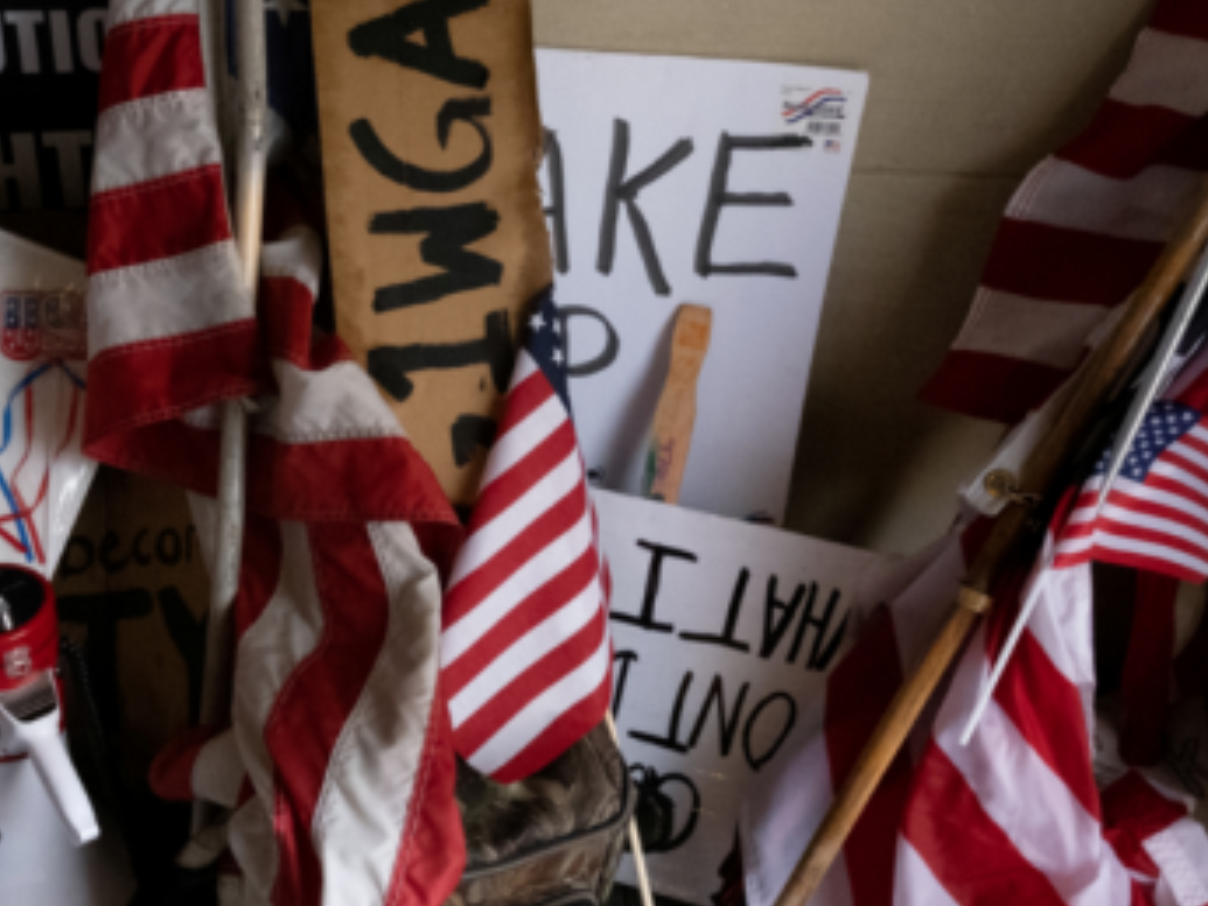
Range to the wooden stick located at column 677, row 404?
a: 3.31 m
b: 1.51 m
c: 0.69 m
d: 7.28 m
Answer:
b: 1.51 m
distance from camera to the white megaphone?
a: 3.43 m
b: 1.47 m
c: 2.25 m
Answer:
b: 1.47 m
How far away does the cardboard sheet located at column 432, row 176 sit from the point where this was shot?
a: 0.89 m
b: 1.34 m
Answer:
b: 1.34 m
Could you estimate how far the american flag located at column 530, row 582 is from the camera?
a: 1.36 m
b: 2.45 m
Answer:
a: 1.36 m
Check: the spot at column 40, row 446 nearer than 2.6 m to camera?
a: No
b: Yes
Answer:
b: Yes
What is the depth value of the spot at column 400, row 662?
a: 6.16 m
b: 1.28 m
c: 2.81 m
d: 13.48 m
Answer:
b: 1.28 m
